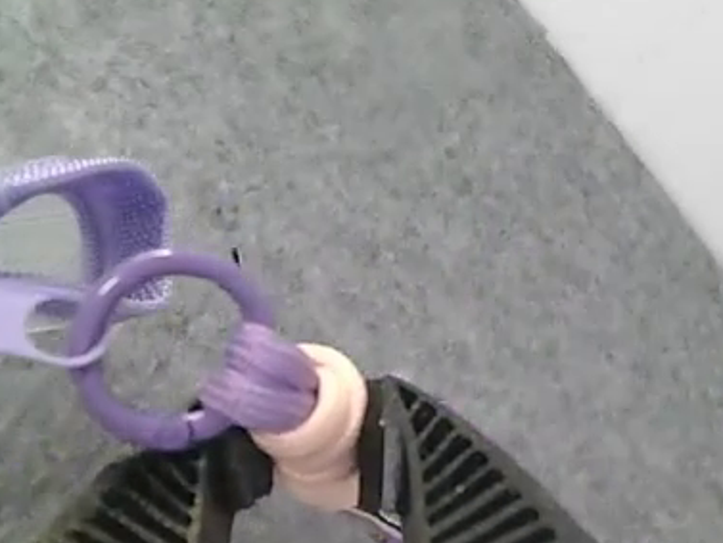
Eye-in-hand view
Depth to the pale pink bead @ (325,430), please. Tell me briefly. -> 11.6 cm from the camera.
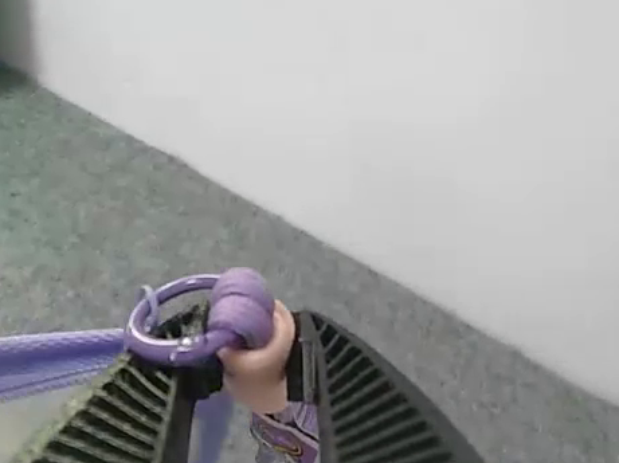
Depth to the small charm @ (246,337), please. Tell me briefly. -> 11.6 cm from the camera.
